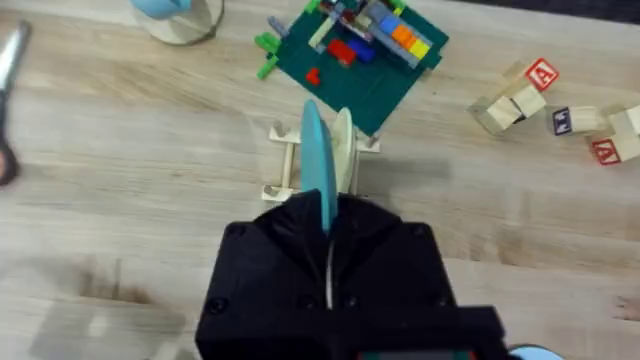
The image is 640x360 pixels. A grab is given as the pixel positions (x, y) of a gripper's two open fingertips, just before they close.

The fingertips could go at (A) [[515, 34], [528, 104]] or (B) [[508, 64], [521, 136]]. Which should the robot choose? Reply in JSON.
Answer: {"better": "B", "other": "finger_hits_object"}

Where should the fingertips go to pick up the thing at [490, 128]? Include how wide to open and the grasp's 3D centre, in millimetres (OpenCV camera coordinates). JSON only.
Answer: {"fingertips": [[498, 85], [534, 122]], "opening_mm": 61, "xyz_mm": [228, -85, 435]}

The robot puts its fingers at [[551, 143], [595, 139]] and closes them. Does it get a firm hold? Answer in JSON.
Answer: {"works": false, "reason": "blocked"}

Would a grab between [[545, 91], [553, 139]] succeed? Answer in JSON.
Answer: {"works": false, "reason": "blocked"}

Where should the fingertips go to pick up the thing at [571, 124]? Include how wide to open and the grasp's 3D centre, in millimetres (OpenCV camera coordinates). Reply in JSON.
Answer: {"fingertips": [[567, 99], [571, 150]], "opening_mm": 62, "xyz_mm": [292, -59, 434]}

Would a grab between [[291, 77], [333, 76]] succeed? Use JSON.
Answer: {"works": true}

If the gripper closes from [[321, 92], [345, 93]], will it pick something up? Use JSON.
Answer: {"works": false, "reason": "misses"}

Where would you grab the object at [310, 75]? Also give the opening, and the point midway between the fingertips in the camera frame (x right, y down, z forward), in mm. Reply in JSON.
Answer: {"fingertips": [[297, 74], [329, 79]], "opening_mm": 39, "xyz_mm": [-13, -117, 437]}

